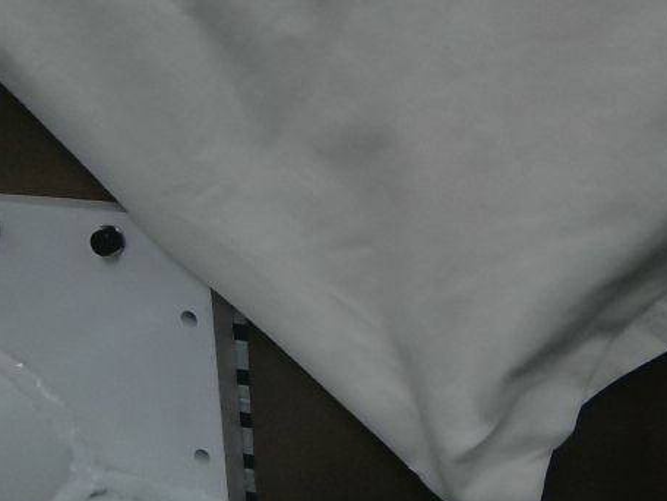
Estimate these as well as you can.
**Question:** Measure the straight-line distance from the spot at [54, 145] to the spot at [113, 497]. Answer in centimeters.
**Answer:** 14.7 cm

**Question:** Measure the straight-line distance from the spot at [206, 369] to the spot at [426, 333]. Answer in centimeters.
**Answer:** 9.8 cm

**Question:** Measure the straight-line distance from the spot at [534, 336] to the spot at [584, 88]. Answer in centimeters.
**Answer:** 7.2 cm

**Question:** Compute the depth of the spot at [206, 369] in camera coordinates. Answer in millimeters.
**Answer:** 267 mm

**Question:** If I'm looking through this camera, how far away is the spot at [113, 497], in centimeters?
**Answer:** 29.3 cm

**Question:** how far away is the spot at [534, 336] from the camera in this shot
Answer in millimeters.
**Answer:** 193 mm

